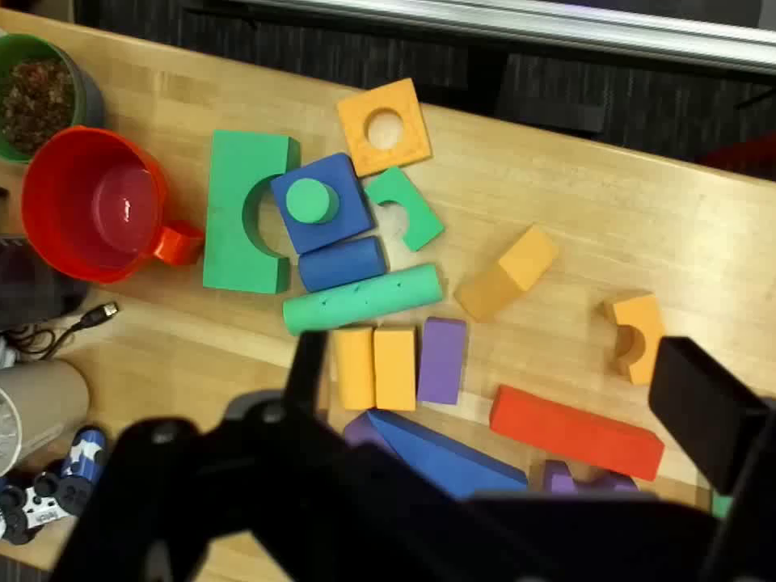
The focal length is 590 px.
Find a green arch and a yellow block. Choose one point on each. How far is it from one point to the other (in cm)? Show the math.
Green arch: pixel (242, 209), depth ≈ 45.1 cm
Yellow block: pixel (394, 370), depth ≈ 43.8 cm
Gap in the image plane ≈ 16.7 cm
Depth gap = 45.1 - 43.8 = 1.3 cm
Total distance = √(gap in the image plane² + depth gap²) = √(16.7² + 1.3²) = 16.8 cm
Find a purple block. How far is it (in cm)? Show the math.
Position in the image: (443, 360)
Edges: (437, 403), (445, 318)
Size in pixels = √((445 - 437)² + (403 - 318)²) = 85 px
Actual size ≈ 6.4 cm
Distance = focal length × actual size / size in pixels = 590 × 6.4 / 85 = 44.4 cm
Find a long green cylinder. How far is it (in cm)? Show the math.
Position in the image: (364, 297)
Edges: (284, 321), (441, 280)
Size in pixels = √((441 - 284)² + (321 - 280)²) = 162 px
Actual size ≈ 12.5 cm
Distance = focal length × actual size / size in pixels = 590 × 12.5 / 162 = 45.5 cm
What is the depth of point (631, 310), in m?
0.415
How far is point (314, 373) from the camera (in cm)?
12.9
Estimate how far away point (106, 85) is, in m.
0.486
